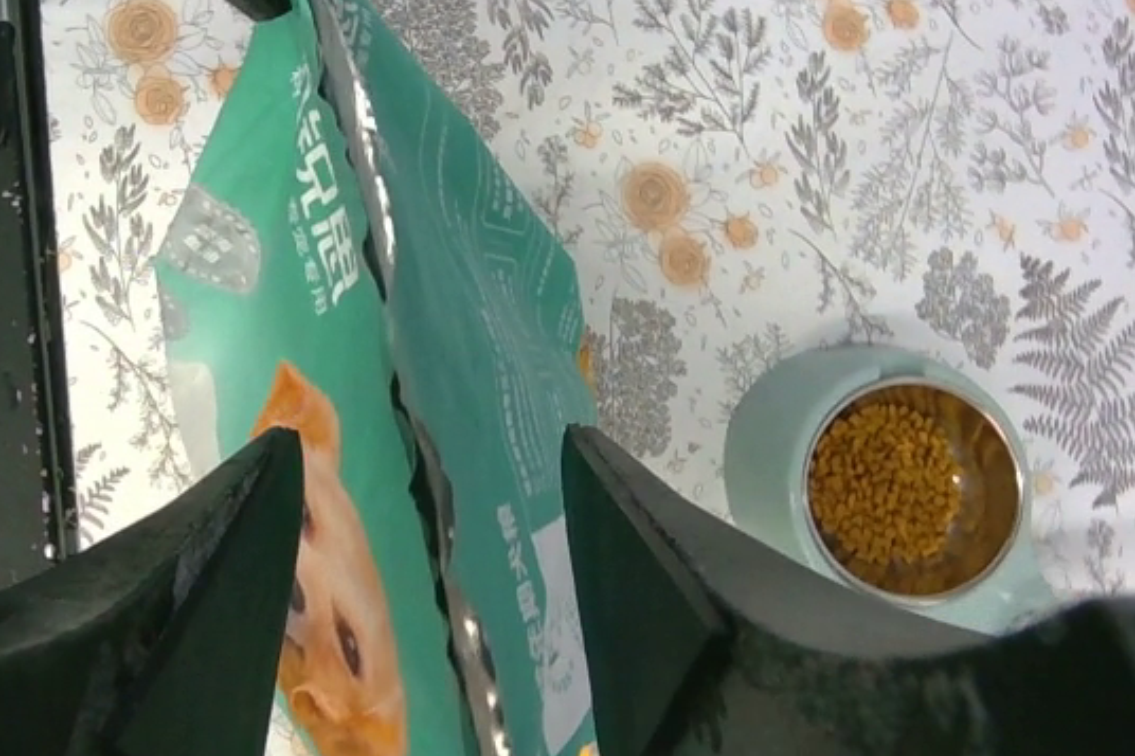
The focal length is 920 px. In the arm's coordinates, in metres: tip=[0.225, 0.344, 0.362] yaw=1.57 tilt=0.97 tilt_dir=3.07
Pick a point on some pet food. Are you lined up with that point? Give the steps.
Pet food: pixel (892, 488)
Where the gripper would land, going straight down: (431, 440)
Gap right in the image ≈ 0.279 m
Gap up in the image ≈ -0.040 m
Image right, in the arm's axes = (cos(yaw), sin(yaw)) = (cos(1.57), sin(1.57)) = (0.001, 1.000)
Image up, in the arm's axes = (-sin(yaw), cos(yaw)) = (-1.000, 0.001)
Move = gap right × image right + gap up × image up = 0.279 × (0.001, 1.000) + (-0.040) × (-1.000, 0.001) = (0.040, 0.279) m
Goal = tip + move = (0.225, 0.344) + (0.040, 0.279) = (0.265, 0.623) m
Distance to move = √(0.040² + 0.279²) = 0.282 m
Lined up (within 0.02 m)? 0.282 ≥ 0.02, so no
